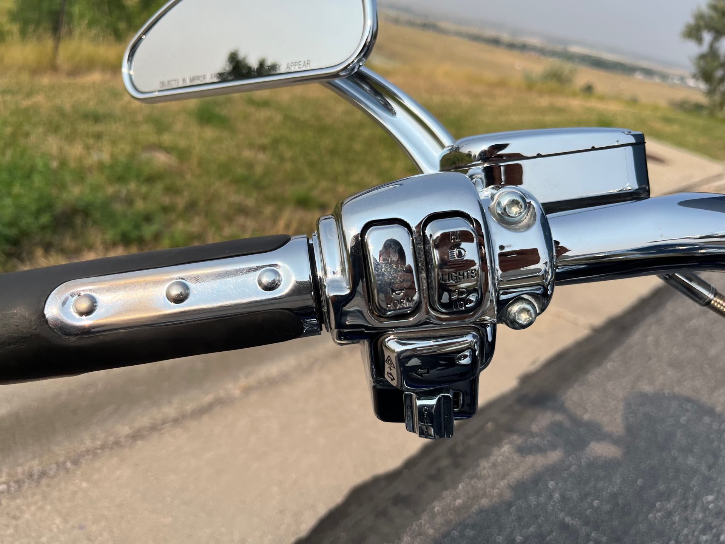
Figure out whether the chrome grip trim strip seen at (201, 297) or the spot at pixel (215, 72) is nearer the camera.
chrome grip trim strip seen at (201, 297)
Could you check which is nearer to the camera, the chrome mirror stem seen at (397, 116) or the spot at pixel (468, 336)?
spot at pixel (468, 336)
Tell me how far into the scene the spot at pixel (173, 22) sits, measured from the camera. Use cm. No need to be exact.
29
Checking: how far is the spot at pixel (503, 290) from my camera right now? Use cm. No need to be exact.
21
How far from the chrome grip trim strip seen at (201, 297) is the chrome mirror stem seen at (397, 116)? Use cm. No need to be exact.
14
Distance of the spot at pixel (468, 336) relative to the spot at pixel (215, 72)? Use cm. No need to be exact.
16
